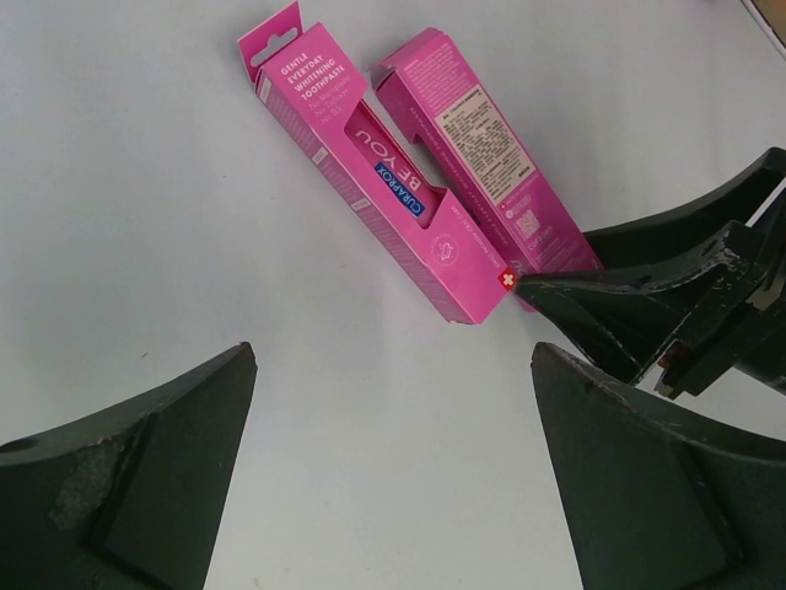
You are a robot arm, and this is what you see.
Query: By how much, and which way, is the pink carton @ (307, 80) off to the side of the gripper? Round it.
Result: 0.04 m to the left
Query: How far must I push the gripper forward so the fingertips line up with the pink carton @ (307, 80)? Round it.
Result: 0.13 m
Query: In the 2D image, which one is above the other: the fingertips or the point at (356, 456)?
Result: the fingertips
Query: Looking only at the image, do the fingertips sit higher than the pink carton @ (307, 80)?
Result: no
